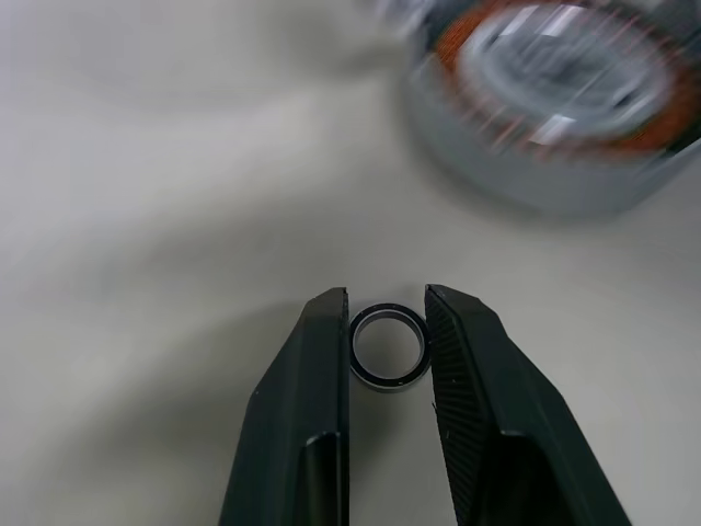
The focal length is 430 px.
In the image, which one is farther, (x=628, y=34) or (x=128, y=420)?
(x=628, y=34)

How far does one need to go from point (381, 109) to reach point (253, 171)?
0.052 meters

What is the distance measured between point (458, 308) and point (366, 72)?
0.379 ft

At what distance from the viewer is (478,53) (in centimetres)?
13.9

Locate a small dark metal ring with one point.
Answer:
[388,346]

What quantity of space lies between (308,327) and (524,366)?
0.116ft

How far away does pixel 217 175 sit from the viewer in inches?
5.30

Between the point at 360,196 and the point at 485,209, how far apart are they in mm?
39

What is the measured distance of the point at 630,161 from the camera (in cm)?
12.2

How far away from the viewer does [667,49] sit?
0.143 metres

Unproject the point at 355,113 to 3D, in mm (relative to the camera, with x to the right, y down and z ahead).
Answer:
(2, -53, 151)

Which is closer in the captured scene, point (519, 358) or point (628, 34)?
point (519, 358)

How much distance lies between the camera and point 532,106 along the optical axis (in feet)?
0.421

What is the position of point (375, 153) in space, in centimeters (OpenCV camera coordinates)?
(0.8, -3.6, 14.3)

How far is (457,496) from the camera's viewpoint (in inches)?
2.69

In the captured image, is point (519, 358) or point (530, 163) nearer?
point (519, 358)

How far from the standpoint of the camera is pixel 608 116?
129 mm

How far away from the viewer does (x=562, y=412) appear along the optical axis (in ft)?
0.203
